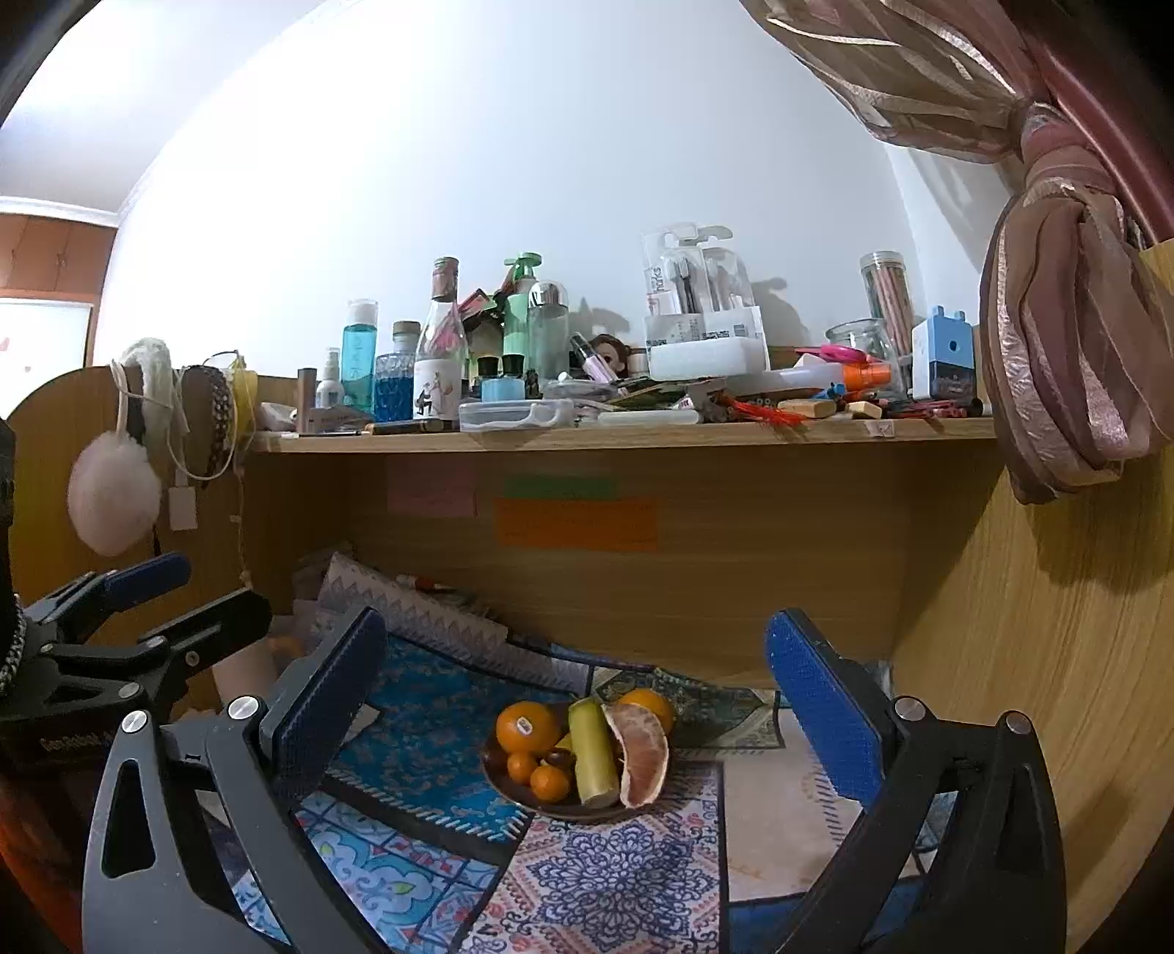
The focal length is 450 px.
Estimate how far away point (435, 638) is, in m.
0.470
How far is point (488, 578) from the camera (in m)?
0.586
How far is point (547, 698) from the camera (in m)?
0.519
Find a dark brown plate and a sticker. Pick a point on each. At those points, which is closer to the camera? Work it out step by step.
Dark brown plate: pixel (569, 809), depth ≈ 32.0 cm
Sticker: pixel (544, 525), depth ≈ 55.5 cm
Comparison: 32.0 < 55.5
Closer: dark brown plate
